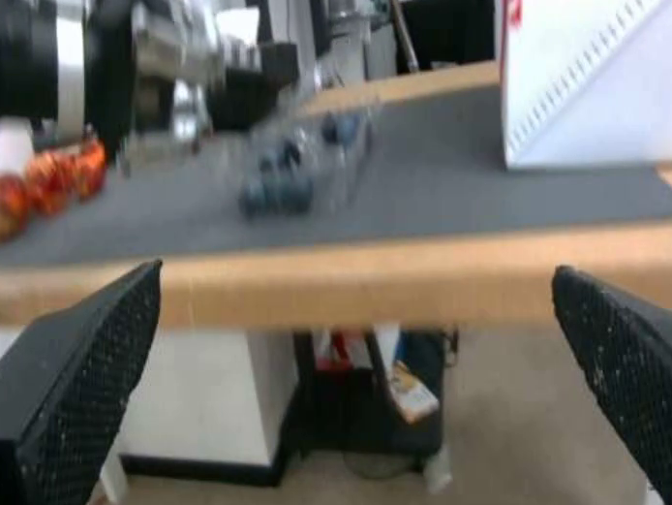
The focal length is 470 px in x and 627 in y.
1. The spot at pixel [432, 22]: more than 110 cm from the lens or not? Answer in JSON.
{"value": true}
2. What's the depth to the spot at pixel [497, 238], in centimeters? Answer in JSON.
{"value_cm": 23.2}
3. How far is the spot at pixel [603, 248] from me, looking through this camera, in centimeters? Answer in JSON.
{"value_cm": 20.7}
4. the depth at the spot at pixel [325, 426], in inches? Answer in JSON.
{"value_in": 51.2}
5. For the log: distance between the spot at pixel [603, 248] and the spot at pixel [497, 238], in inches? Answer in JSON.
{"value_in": 1.8}
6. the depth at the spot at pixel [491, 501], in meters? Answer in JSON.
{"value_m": 1.123}
